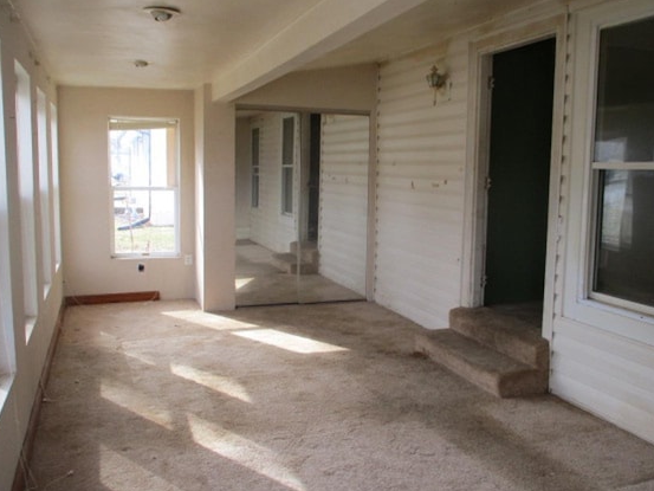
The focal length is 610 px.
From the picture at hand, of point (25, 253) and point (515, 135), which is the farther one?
point (515, 135)

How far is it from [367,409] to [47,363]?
2350 millimetres

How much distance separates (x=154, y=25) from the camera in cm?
369

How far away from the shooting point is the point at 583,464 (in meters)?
3.11

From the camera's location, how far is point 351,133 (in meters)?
6.76

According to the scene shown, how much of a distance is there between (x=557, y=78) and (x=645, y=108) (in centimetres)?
69

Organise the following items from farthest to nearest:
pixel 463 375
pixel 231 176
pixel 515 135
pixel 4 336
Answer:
1. pixel 231 176
2. pixel 515 135
3. pixel 463 375
4. pixel 4 336

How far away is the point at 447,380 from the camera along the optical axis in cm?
432

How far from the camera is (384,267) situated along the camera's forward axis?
653 centimetres

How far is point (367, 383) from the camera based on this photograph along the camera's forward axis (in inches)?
168

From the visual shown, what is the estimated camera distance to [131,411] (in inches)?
149

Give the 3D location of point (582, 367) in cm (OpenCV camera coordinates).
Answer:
(160, 76, 379)

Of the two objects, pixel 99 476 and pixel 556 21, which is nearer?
pixel 99 476

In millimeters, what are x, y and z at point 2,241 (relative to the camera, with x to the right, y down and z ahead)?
(-1518, -18, 2902)

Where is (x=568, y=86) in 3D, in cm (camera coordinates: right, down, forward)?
(153, -101, 381)

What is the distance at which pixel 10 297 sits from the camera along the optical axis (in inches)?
116

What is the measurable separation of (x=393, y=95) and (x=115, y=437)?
4273mm

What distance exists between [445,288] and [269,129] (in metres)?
2.70

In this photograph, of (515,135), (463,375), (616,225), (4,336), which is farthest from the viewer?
(515,135)

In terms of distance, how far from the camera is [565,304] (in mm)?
3891

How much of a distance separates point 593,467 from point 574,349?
3.08 ft

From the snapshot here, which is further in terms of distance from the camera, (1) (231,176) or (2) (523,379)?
(1) (231,176)

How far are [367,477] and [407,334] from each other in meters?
2.63
